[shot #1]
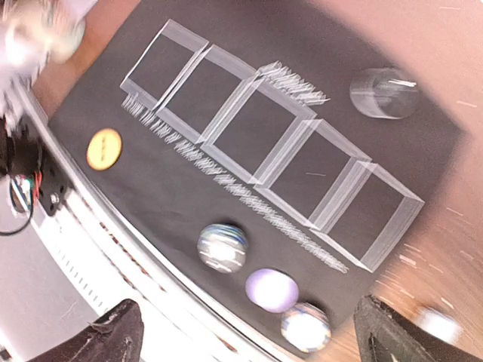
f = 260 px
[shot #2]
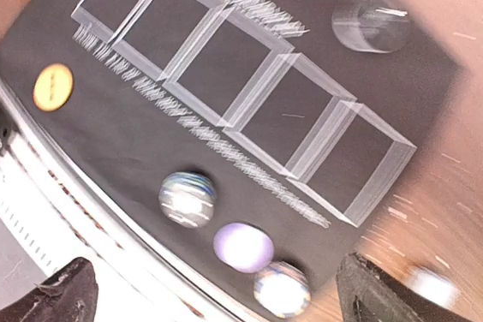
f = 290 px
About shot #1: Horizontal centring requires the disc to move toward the right.
